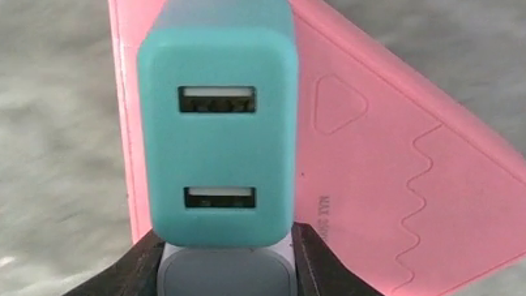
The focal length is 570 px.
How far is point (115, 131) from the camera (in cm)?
17.2
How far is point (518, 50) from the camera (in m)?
0.18
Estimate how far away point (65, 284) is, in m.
0.19
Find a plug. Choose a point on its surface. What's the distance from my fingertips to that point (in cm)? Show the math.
Where the fingertips would meet: at (237, 232), depth ≈ 14.9 cm
Plug: at (216, 52), depth ≈ 9.4 cm
Forward = object depth - fingertip depth = 9.4 - 14.9 = -5.5 cm
Right of the fingertips ≈ -0.1 cm
Down from the fingertips ≈ -3.7 cm
Total distance = √(forward² + right² + down²) = √((-5.5)² + (-0.1)² + (-3.7)²) = 6.6 cm
